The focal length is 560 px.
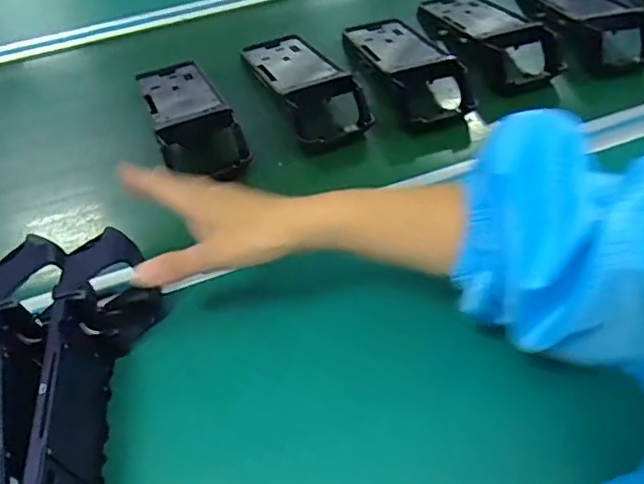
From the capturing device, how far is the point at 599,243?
294 millimetres

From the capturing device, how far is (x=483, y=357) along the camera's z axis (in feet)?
1.46

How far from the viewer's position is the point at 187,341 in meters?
0.44

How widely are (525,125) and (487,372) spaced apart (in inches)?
7.92

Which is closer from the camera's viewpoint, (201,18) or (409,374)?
(409,374)

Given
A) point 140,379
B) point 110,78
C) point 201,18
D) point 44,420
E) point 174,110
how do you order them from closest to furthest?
point 44,420 → point 140,379 → point 174,110 → point 110,78 → point 201,18

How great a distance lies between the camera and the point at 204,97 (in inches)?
23.66

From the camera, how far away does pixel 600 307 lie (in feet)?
1.05

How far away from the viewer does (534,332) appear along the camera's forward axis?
0.35m

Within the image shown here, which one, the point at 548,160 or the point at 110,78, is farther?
the point at 110,78

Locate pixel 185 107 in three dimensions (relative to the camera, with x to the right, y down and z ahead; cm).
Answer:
(-14.2, -14.0, 58.6)

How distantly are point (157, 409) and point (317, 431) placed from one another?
4.76 inches

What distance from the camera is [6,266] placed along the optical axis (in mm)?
388

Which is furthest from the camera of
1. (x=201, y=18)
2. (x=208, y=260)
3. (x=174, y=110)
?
(x=201, y=18)

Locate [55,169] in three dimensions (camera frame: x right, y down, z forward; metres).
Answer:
(-0.302, -0.082, 0.636)

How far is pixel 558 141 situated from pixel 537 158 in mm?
28

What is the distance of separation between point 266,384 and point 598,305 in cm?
24.7

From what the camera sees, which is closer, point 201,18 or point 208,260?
point 208,260

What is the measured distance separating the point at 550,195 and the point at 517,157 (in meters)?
0.03

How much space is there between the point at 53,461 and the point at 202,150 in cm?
33.7

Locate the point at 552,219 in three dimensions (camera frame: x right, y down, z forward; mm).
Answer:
(125, -12, 304)

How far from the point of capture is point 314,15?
80.7cm

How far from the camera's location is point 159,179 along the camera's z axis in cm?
40.6
